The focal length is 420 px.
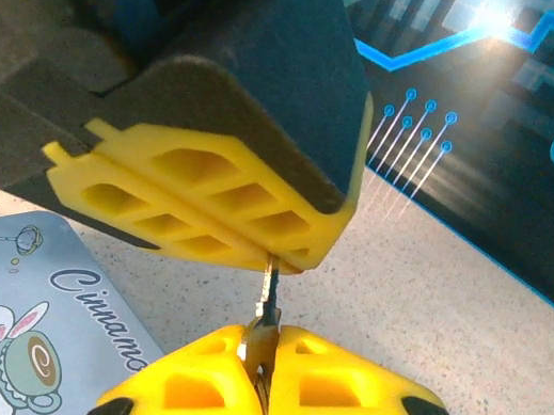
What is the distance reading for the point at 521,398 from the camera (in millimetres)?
380

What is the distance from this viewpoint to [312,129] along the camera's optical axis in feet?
0.20

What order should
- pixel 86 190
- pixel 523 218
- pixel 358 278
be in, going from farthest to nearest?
pixel 523 218
pixel 358 278
pixel 86 190

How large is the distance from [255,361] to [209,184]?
0.03 metres

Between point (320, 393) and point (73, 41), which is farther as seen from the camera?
point (320, 393)

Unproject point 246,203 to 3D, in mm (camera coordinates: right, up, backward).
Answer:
(-5, 1, -71)

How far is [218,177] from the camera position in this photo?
63 mm

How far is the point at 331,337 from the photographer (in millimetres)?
350

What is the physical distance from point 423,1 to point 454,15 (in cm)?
5.4

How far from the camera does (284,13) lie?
5.7cm

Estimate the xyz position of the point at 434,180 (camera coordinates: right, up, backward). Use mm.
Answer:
(246, 42, -661)

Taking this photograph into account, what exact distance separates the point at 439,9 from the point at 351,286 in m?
0.45

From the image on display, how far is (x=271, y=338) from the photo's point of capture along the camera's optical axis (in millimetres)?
84

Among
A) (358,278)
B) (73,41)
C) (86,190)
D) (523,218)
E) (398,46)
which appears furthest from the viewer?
(398,46)

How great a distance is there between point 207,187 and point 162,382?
0.03m

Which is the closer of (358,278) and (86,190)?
(86,190)

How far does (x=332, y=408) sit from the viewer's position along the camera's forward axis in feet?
0.20

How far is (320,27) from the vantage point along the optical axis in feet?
0.23

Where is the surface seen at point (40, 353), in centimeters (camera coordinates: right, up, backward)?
(-9.8, -6.1, -16.9)

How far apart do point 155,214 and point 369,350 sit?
1.052 feet

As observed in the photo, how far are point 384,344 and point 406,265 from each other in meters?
0.14

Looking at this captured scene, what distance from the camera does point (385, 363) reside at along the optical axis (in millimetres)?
351

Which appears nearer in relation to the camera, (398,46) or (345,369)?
(345,369)
